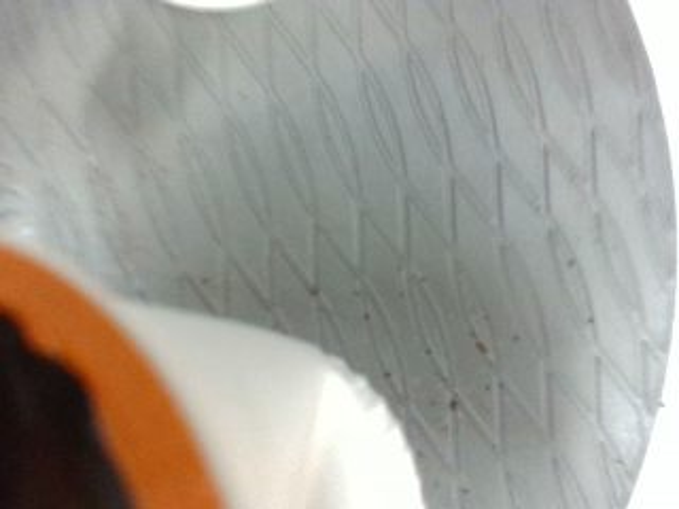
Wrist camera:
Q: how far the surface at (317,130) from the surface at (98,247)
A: 2.0 inches
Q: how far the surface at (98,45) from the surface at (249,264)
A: 2.2 inches
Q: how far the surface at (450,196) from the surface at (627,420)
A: 2.3 inches
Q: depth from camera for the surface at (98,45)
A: 5.4 inches
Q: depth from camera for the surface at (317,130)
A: 5.4 inches
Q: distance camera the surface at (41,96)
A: 5.4 inches
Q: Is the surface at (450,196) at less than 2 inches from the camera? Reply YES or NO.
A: NO
